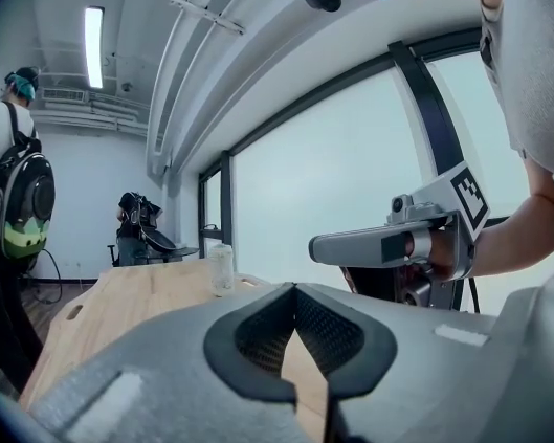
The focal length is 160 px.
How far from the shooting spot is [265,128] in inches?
43.23

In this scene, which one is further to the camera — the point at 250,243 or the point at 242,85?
the point at 250,243

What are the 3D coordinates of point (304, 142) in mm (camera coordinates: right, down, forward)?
(166, -493, 905)

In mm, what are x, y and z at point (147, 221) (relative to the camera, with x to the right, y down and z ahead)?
(-1614, 31, 1696)

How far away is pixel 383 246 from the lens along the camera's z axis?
10.8 cm

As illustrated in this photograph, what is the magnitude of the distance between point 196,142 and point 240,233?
1132 millimetres

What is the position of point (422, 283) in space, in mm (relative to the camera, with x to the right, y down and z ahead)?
(138, 64, 113)

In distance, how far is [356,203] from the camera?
2.274ft

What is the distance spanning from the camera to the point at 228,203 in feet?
5.18

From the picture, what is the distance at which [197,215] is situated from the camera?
7.313 feet

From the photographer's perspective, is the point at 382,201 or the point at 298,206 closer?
the point at 382,201

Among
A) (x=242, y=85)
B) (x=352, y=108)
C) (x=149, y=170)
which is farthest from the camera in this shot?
(x=149, y=170)

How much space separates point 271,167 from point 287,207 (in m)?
0.35

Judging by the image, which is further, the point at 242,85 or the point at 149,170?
the point at 149,170

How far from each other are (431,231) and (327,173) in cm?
76.0

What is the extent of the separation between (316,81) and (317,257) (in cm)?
100.8

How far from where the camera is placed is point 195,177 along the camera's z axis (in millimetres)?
2201

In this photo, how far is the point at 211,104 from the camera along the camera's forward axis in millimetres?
1088

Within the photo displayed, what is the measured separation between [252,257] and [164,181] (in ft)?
7.51

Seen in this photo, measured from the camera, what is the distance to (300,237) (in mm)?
962

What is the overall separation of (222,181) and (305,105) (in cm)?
108.6

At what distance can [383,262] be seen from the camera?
10.8cm

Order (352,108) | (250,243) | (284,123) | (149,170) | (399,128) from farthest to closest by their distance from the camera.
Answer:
(149,170)
(250,243)
(284,123)
(352,108)
(399,128)
